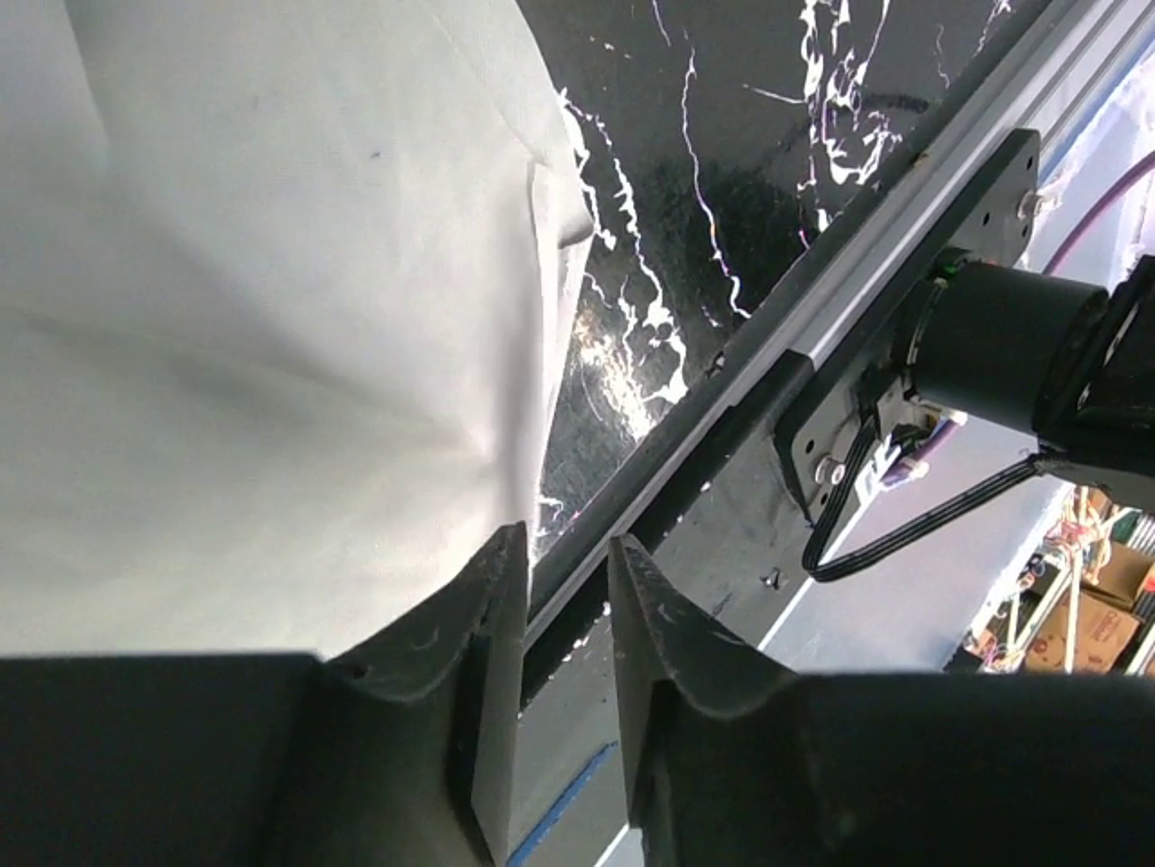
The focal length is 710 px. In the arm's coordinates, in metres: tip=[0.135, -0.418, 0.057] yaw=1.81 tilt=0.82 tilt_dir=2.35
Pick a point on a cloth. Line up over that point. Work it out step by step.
Cloth: at (295, 221)
Spot straight below the gripper: (458, 457)
Offset right in the image ≈ -0.031 m
Offset up in the image ≈ 0.061 m
Image right, in the arm's axes = (cos(yaw), sin(yaw)) = (cos(1.81), sin(1.81)) = (-0.237, 0.972)
Image up, in the arm's axes = (-sin(yaw), cos(yaw)) = (-0.972, -0.237)
Move = offset right × image right + offset up × image up = -0.031 × (-0.237, 0.972) + 0.061 × (-0.972, -0.237) = (-0.052, -0.045) m
New position = tip + move = (0.135, -0.418) + (-0.052, -0.045) = (0.083, -0.463) m
Length of the move = √((-0.052)² + (-0.045)²) = 0.069 m
Already lined up (within 0.02 m)? 0.069 ≥ 0.02, so no
